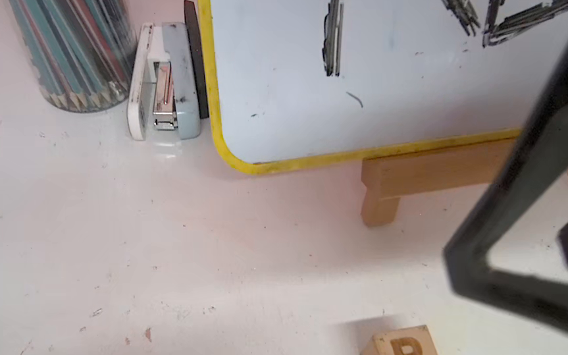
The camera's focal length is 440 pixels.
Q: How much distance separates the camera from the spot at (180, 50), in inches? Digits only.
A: 13.5
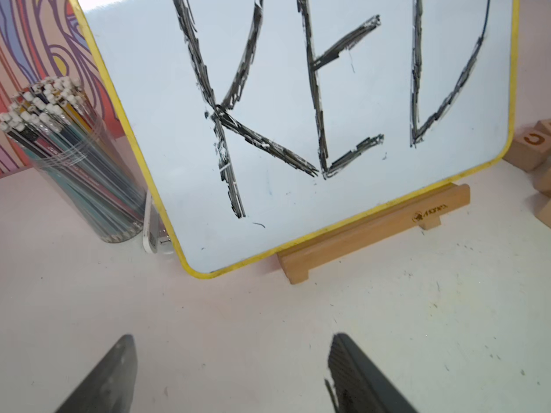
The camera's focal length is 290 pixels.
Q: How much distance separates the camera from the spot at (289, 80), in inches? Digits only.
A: 9.2
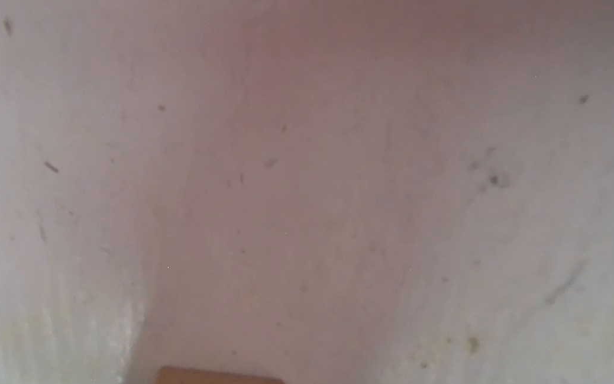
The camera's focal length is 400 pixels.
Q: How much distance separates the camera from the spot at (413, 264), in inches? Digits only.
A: 3.4
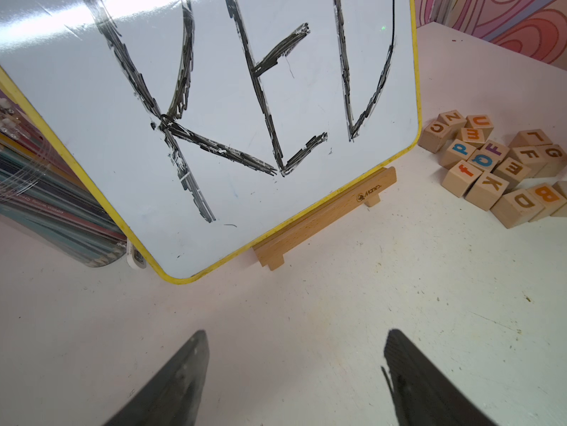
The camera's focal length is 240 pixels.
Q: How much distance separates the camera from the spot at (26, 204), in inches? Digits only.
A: 9.7
